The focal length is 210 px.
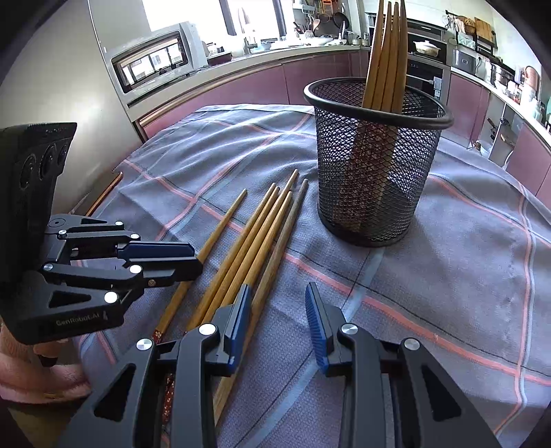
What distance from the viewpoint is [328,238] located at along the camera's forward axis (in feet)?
0.50

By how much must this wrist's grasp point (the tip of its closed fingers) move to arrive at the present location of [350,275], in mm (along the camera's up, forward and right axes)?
(12, 3, 47)

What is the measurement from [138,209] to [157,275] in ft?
0.49

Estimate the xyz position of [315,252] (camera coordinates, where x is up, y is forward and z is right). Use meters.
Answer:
(-0.009, 0.147, 0.027)

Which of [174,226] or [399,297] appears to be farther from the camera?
[174,226]

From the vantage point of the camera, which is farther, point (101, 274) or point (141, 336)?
point (141, 336)

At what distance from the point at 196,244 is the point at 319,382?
13.9 cm

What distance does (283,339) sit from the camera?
116mm

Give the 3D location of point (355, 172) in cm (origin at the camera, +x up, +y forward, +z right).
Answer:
(3.6, 10.6, 4.3)

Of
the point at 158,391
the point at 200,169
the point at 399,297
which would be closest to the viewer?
the point at 158,391

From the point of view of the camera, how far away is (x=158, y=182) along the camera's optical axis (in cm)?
23.9

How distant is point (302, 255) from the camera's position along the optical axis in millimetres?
148

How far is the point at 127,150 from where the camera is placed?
0.38 meters

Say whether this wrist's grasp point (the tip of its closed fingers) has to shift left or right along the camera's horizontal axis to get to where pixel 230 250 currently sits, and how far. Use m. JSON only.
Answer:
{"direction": "left", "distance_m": 0.036}

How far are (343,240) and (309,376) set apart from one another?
96 mm

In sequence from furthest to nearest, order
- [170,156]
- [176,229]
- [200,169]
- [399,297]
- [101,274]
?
[170,156], [200,169], [176,229], [399,297], [101,274]

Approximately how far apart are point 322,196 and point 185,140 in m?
0.28

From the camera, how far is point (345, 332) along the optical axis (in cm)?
7.6

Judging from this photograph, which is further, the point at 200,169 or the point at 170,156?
the point at 170,156

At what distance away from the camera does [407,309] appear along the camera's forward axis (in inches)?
4.30

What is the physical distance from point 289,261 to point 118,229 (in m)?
0.14

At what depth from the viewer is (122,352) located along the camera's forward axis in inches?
4.64

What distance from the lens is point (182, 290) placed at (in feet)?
0.47

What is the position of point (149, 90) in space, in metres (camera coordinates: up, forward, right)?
(0.550, 0.534, -0.475)

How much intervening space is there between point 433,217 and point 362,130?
4.70 inches

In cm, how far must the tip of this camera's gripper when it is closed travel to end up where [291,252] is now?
3.6

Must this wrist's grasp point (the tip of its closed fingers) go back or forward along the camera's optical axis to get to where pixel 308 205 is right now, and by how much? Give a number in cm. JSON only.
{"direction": "forward", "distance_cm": 4.7}
